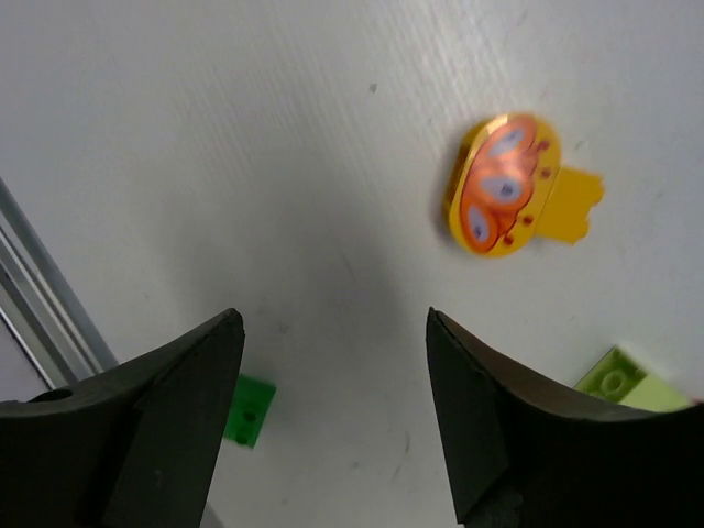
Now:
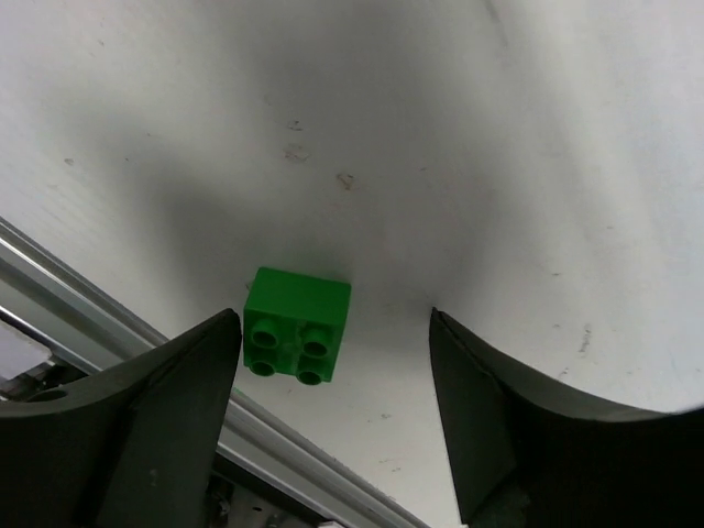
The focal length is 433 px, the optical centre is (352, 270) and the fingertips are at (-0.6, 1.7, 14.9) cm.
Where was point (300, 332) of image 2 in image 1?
[242, 406]
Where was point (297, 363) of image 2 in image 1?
[237, 428]
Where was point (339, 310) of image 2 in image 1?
[267, 398]
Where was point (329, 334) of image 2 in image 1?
[258, 411]
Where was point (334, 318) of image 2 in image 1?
[263, 402]
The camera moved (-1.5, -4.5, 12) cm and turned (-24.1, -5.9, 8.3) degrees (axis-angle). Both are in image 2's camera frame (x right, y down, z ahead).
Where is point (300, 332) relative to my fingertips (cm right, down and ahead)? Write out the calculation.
Match in image 1: (242, 406)
Lens distortion: small
Without the rotation = (242, 406) rotated by (24.1, 5.9, -8.3) degrees = (299, 229)
Parallax in y = 229 - 332 = -103 px
Pixels from centre = 229 - 270 = -41 px
Depth = (focal length * move down - pixels from centre * move ahead) / parallax = (433 * (-4.5) - (-41) * 12) / (-103) = (-1948.5 - (-492)) / (-103) = -1456.5 / (-103) = 14.1 cm
Right of the camera = (x - centre x) * depth / focal length = (300 - 352) * 14.1 / 433 = -1.7 cm
Down from the camera = (y - centre y) * depth / focal length = (332 - 270) * 14.1 / 433 = 2.0 cm
From the fingertips = (right, down, depth) - fingertips = (-1.7, 2.0, 14.1) - (-0.6, 1.7, 14.9) = (-1.1, 0.3, -0.8) cm
Between the fingers? yes
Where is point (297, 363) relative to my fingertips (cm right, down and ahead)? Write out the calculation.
Match in image 1: (237, 428)
Lens distortion: small
Without the rotation = (237, 428) rotated by (24.1, 5.9, -8.3) degrees = (299, 249)
Parallax in y = 249 - 363 = -114 px
Pixels from centre = 249 - 270 = -21 px
Depth = (focal length * move down - pixels from centre * move ahead) / parallax = (433 * (-4.5) - (-21) * 12) / (-114) = (-1948.5 - (-252)) / (-114) = -1696.5 / (-114) = 14.9 cm
Right of the camera = (x - centre x) * depth / focal length = (297 - 352) * 14.9 / 433 = -1.9 cm
Down from the camera = (y - centre y) * depth / focal length = (363 - 270) * 14.9 / 433 = 3.2 cm
From the fingertips = (right, down, depth) - fingertips = (-1.9, 3.2, 14.9) - (-0.6, 1.7, 14.9) = (-1.3, 1.5, 0.0) cm
Between the fingers? yes
